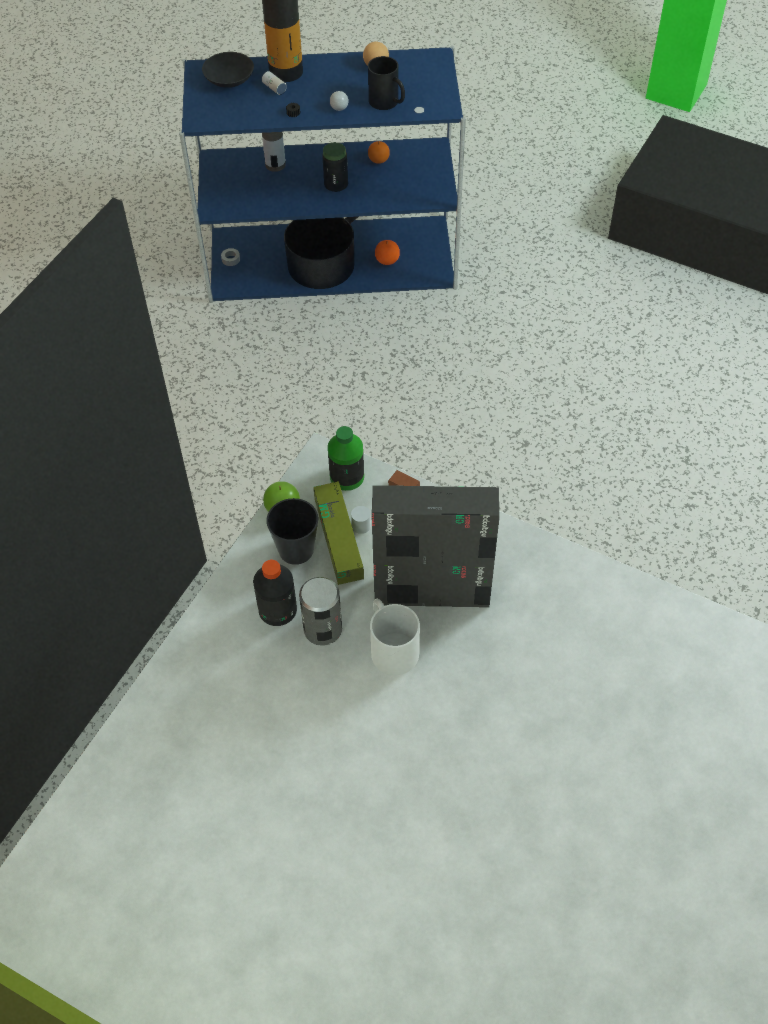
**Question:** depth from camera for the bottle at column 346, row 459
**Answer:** ~2.25 m

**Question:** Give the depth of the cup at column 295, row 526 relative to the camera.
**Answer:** ~2.25 m

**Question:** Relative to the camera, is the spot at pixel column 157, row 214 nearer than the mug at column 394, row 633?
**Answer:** no

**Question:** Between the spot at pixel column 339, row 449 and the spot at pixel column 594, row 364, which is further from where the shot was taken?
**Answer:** the spot at pixel column 594, row 364

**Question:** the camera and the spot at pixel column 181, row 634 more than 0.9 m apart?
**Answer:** yes

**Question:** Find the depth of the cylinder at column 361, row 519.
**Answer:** ~2.24 m

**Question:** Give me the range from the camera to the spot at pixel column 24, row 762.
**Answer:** ~2.66 m

